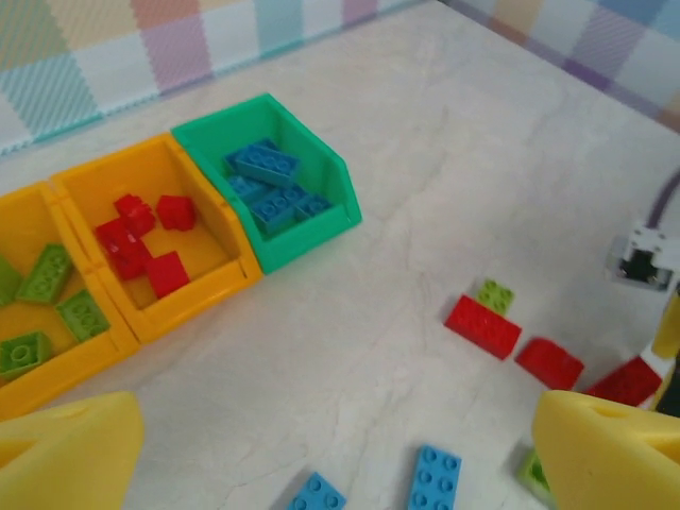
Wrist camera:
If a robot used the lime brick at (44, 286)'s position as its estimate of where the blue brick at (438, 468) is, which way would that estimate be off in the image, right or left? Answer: left
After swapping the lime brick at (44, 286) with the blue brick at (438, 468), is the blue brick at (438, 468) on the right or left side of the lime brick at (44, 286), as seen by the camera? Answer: left
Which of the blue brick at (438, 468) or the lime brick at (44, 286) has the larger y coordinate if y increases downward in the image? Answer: the blue brick
